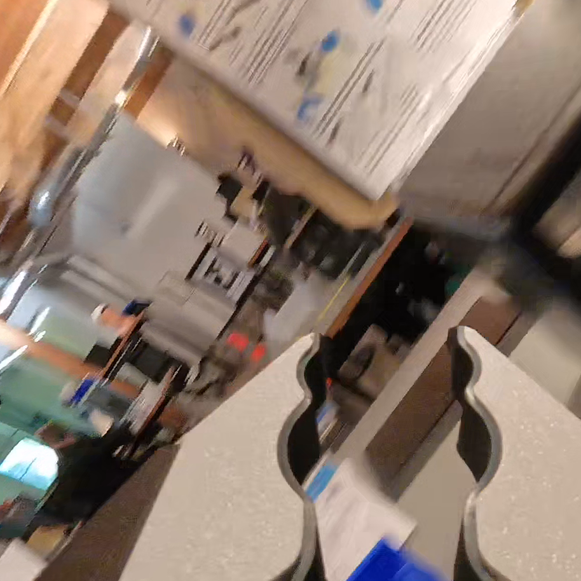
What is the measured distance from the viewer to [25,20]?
16.915 feet

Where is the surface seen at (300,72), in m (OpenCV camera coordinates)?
(0.020, -0.217, 0.594)

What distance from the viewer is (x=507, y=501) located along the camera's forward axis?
0.072 m

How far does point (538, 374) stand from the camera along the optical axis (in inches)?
16.61

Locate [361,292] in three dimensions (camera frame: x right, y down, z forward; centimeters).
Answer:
(24.8, 1.4, 171.8)

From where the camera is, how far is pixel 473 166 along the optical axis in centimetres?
24.2

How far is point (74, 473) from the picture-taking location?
3.698 metres

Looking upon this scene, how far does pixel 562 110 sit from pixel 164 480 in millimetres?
189

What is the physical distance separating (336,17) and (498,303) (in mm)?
336

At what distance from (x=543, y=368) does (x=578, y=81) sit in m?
0.293

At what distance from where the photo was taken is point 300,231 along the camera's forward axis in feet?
6.418

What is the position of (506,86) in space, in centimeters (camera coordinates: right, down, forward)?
(11.1, -10.0, 26.6)

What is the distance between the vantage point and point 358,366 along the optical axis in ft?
9.707

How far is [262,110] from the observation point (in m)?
0.600

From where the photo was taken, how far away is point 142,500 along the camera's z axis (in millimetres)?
84
